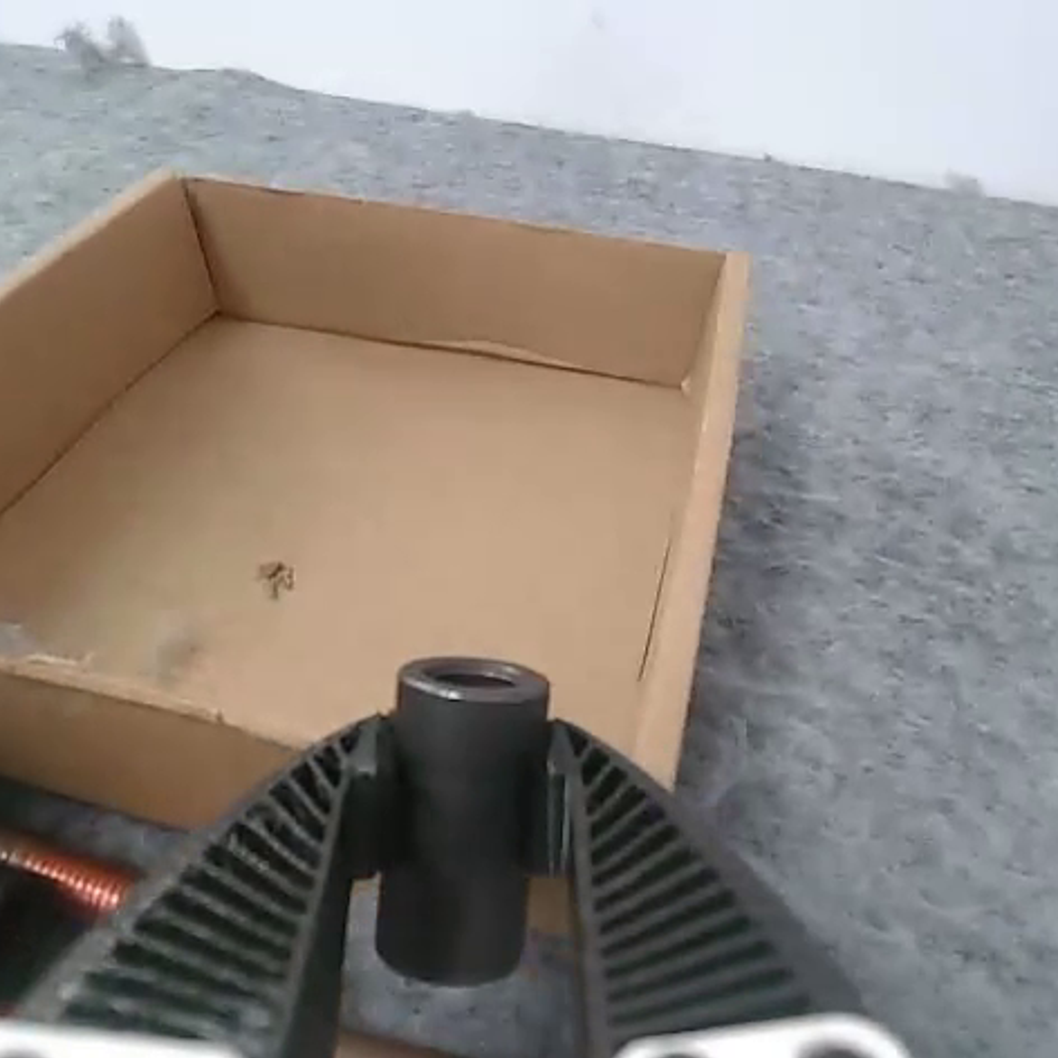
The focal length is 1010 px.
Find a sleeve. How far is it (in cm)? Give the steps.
Location: (462, 861)
Edges: (455, 985), (479, 659)
Size in pixels = sqrt((479 - 455)^2 + (985 - 659)^2) = 327 px
Actual size ≈ 3.7 cm
Depth = focal length * actual size / size in pixels = 1010 * 3.7 / 327 = 11.4 cm
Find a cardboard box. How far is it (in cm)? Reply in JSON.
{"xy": [460, 290], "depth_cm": 26.2}
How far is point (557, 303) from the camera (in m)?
0.257
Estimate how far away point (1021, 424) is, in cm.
25.9
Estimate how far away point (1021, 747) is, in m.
0.185
